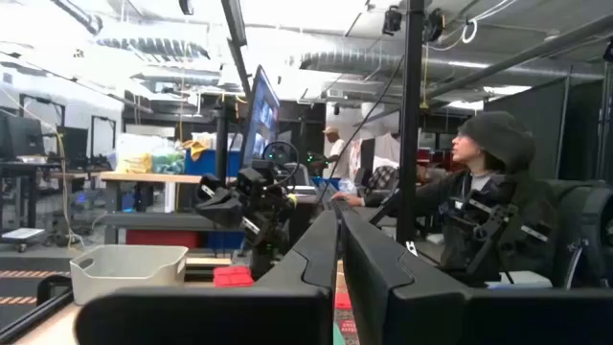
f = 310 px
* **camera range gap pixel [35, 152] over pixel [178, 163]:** 1.07 meters
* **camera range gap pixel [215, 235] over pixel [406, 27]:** 1.50 meters
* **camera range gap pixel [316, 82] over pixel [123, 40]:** 1.21 meters
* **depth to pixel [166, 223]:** 2.22 meters
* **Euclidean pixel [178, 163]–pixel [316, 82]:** 3.13 meters
